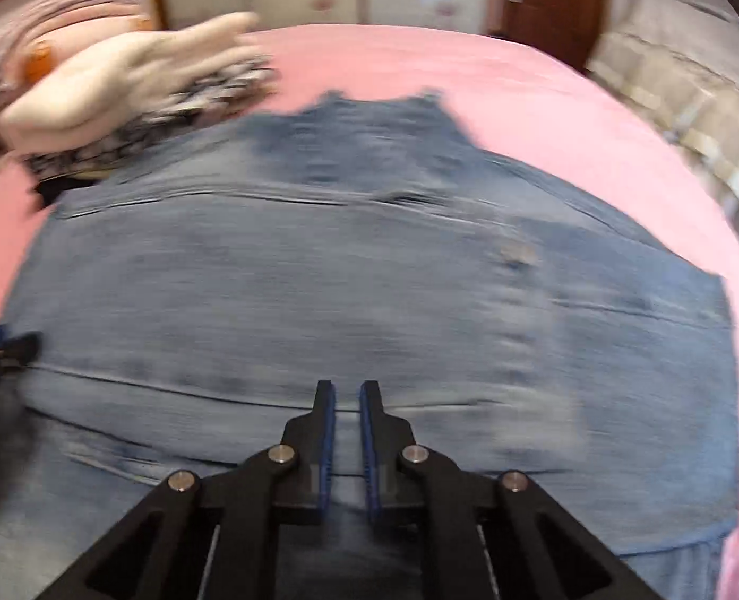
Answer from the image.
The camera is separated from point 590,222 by 19.4 centimeters.
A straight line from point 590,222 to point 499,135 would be 13.4 centimeters long.
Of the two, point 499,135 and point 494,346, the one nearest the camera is point 494,346.
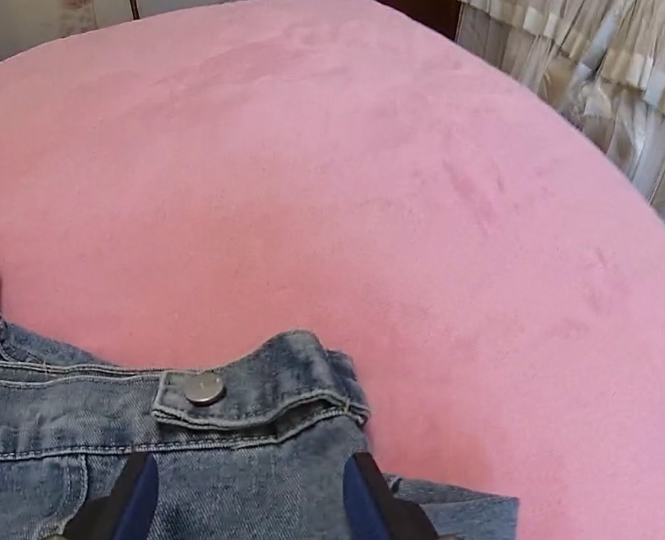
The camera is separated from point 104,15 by 147.3 centimeters.
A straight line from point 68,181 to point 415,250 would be 27.8 centimeters long.
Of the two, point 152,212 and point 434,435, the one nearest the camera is point 434,435.
